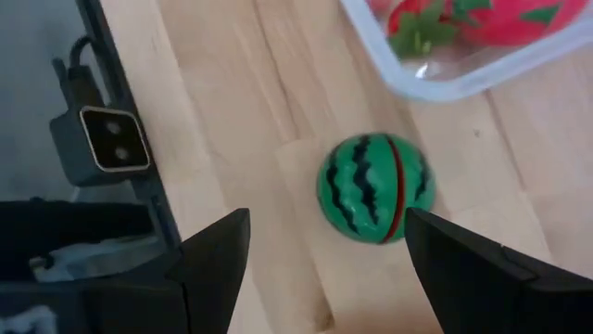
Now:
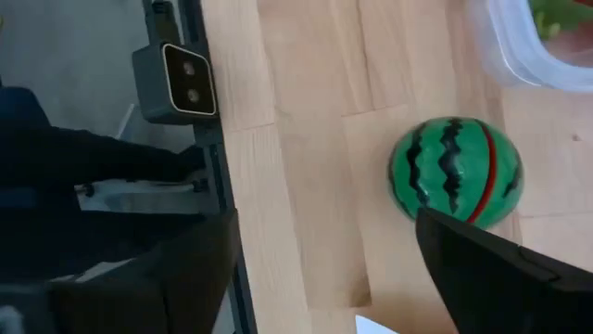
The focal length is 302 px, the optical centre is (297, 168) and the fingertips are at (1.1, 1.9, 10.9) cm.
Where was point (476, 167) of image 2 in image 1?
[387, 178]
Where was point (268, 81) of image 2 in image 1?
[198, 125]
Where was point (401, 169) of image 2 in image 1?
[325, 190]
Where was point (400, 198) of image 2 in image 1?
[330, 218]
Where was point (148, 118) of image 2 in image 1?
[76, 183]
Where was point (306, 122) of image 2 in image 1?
[240, 158]
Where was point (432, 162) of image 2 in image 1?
[349, 180]
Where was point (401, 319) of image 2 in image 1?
out of view
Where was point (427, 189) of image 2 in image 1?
[352, 206]
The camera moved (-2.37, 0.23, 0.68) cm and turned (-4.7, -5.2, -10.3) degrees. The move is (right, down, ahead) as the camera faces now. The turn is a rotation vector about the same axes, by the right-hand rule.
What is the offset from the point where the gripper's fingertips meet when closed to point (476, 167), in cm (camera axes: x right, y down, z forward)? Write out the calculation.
Match in image 1: (387, 178)
Lens distortion: small
With the camera's turn undone = (387, 178) rotated by (4.7, 5.2, 10.3) degrees = (416, 172)
Disparity in x = 416 - 476 = -60 px
Pixels from centre = 416 - 297 = 119 px
Depth = (focal length * move right - pixels from centre * move ahead) / disparity = (302 * (-2.37) - 119 * 0.68) / (-60) = (-715.74 - 80.92) / (-60) = -796.66 / (-60) = 13.3 cm
Right of the camera = (x - centre x) * depth / focal length = (476 - 297) * 13.3 / 302 = 7.9 cm
Down from the camera = (y - centre y) * depth / focal length = (167 - 168) * 13.3 / 302 = 0.0 cm
From the fingertips = (right, down, depth) - fingertips = (7.9, 0.0, 13.3) - (1.1, 1.9, 10.9) = (6.8, -1.9, 2.4) cm
Is that point where the fingertips would close? no
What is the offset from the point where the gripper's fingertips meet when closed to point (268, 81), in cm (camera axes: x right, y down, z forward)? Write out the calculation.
Match in image 1: (198, 125)
Lens distortion: small
With the camera's turn undone = (198, 125) rotated by (4.7, 5.2, 10.3) degrees = (237, 86)
Disparity in x = 237 - 268 = -31 px
Pixels from centre = 237 - 297 = -60 px
Depth = (focal length * move right - pixels from centre * move ahead) / disparity = (302 * (-2.37) - (-60) * 0.68) / (-31) = (-715.74 - (-40.8)) / (-31) = -674.94 / (-31) = 21.8 cm
Right of the camera = (x - centre x) * depth / focal length = (268 - 297) * 21.8 / 302 = -2.1 cm
Down from the camera = (y - centre y) * depth / focal length = (81 - 168) * 21.8 / 302 = -6.3 cm
From the fingertips = (right, down, depth) - fingertips = (-2.1, -6.3, 21.8) - (1.1, 1.9, 10.9) = (-3.2, -8.2, 10.9) cm
Is that point where the fingertips would close? no
